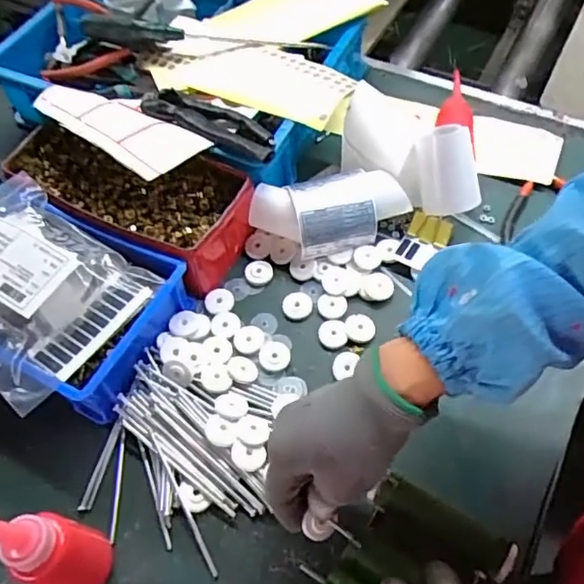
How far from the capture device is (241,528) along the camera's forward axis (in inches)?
17.14

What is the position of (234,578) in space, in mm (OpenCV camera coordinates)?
(-42, 209, 415)

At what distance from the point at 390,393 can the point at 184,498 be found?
208 mm

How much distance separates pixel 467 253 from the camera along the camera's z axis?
0.34 meters

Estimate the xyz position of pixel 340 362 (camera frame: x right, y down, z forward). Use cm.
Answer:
(4.3, 6.2, 49.6)

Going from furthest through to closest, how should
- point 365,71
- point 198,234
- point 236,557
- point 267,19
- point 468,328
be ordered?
point 365,71 > point 267,19 > point 198,234 > point 236,557 > point 468,328

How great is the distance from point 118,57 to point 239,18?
15.0cm

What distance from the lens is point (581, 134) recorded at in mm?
631

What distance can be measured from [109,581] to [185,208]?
1.094 feet

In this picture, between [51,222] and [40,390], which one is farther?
[51,222]

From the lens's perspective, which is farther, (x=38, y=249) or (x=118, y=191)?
(x=118, y=191)

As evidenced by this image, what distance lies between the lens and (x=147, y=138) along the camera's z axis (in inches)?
21.54

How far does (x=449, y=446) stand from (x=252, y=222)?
0.911ft

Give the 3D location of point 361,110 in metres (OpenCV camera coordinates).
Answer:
(0.071, -0.186, 0.576)

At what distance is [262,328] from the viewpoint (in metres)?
0.53

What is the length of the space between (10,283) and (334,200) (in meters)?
0.29

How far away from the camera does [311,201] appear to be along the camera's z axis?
0.54 metres

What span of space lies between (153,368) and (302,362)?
130 millimetres

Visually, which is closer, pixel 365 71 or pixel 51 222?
pixel 51 222

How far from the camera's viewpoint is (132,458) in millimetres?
469

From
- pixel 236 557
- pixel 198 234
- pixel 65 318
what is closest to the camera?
pixel 236 557

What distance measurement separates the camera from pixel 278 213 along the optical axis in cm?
55.1

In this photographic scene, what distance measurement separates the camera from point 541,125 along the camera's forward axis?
642 mm
